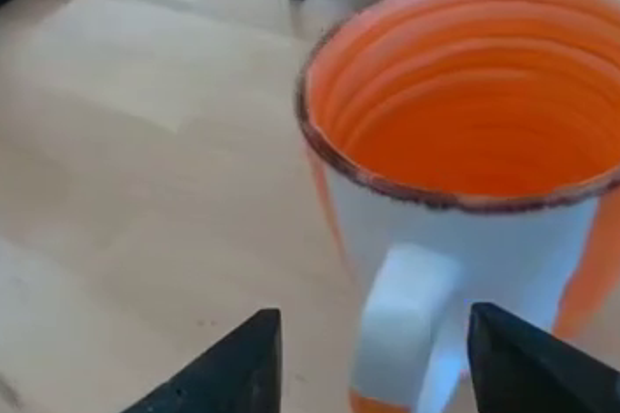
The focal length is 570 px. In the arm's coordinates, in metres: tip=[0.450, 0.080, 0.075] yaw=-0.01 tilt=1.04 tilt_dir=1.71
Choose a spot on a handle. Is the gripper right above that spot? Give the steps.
Handle: at (403, 333)
Where the gripper would land: (381, 346)
Error right in the image ~ 0.004 m
Error up in the image ~ 0.002 m
Image right, in the arm's axes = (cos(yaw), sin(yaw)) = (cos(-0.01), sin(-0.01)) = (1.000, -0.010)
Image up, in the arm's axes = (-sin(yaw), cos(yaw)) = (0.010, 1.000)
Move = error right * image right + error up * image up = 0.004 * (1.000, -0.010) + 0.002 * (0.010, 1.000) = (0.004, 0.002) m
New position = tip + move = (0.450, 0.080) + (0.004, 0.002) = (0.454, 0.082) m
Distance to move = sqrt(0.004**2 + 0.002**2) = 0.004 m
Lined up (within 0.02 m)? 0.004 < 0.02, so yes
